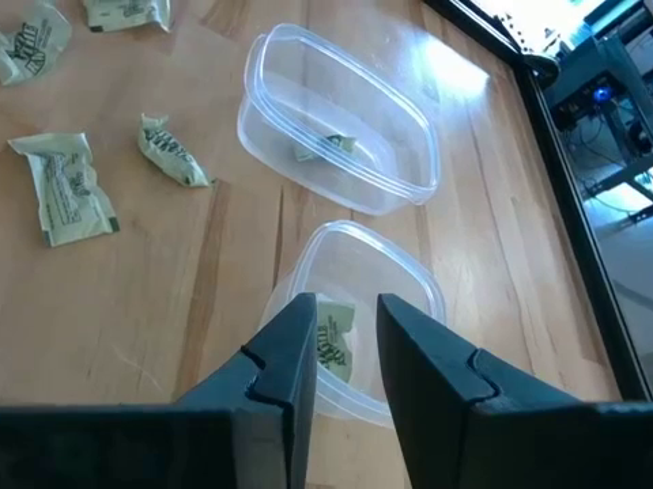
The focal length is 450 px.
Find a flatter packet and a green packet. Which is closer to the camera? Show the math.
Flatter packet: at (333, 311), depth ≈ 22.7 cm
Green packet: at (76, 212), depth ≈ 20.0 cm
Comparison: 20.0 < 22.7
Closer: green packet
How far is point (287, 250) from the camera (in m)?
0.264
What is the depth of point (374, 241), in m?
0.225
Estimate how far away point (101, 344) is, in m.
0.186
